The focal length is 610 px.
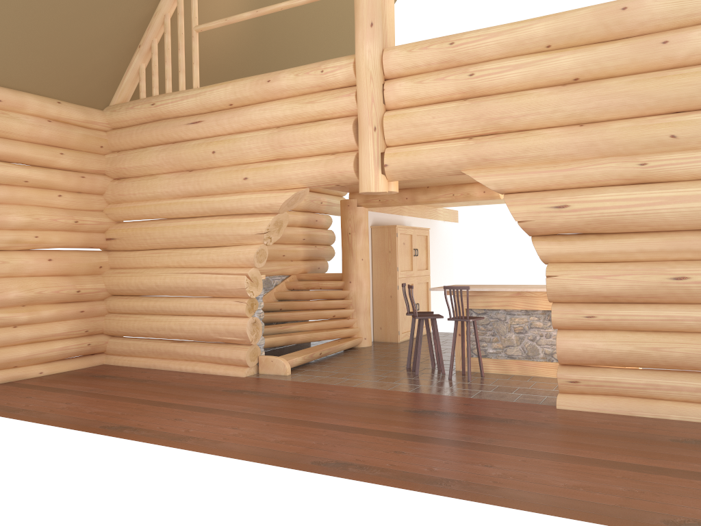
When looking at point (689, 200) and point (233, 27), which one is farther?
point (233, 27)

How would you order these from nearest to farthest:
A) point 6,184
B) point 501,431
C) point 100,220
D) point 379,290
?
point 501,431, point 6,184, point 100,220, point 379,290

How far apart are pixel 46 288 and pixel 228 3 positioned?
589 centimetres

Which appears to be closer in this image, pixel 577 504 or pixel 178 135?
pixel 577 504

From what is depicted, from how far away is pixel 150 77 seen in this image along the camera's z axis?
35.5 feet

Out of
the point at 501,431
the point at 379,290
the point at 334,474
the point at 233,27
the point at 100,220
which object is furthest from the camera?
the point at 379,290

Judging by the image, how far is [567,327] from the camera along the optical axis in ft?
22.5

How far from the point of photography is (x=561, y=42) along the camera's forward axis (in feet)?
22.7

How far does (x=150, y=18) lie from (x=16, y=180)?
3.42m

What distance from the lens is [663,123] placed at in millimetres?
6346

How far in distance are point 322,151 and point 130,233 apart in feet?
12.9

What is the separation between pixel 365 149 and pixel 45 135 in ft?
17.2

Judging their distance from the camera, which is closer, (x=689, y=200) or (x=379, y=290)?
(x=689, y=200)

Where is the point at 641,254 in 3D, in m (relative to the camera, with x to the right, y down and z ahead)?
(3.14, -0.09, 6.55)

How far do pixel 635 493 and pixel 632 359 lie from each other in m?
2.44

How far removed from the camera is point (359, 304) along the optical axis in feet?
39.1

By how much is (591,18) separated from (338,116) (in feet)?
11.1

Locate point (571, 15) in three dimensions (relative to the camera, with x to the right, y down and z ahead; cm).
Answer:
(247, -277, 680)

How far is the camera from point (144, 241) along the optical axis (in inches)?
400

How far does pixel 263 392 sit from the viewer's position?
7983mm

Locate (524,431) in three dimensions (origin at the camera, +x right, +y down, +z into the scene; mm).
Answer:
(1695, 1648, 5929)

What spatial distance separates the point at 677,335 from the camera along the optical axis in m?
6.35

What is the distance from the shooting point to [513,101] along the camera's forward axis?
7089 millimetres
